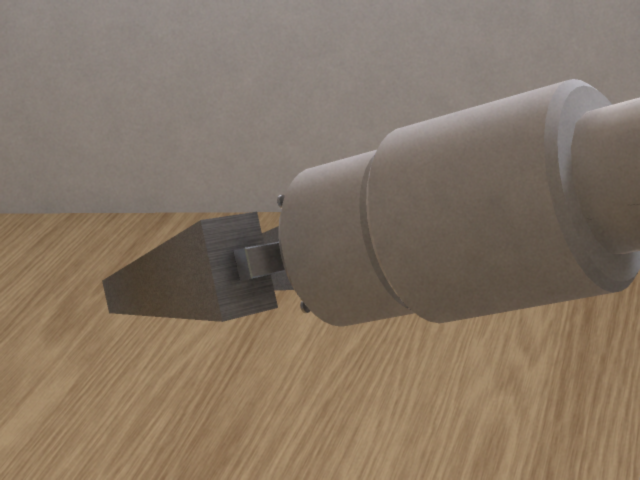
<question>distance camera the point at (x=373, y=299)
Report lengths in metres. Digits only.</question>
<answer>0.46</answer>
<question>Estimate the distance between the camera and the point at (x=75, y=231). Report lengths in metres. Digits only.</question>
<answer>2.68</answer>
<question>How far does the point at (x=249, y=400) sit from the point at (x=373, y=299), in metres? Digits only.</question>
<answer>1.68</answer>
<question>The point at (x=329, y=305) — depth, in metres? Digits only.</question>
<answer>0.47</answer>
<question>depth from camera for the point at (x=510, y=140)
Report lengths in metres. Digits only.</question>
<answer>0.42</answer>
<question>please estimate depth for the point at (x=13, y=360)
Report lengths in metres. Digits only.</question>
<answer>2.24</answer>
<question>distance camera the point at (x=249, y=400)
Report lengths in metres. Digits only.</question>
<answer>2.12</answer>
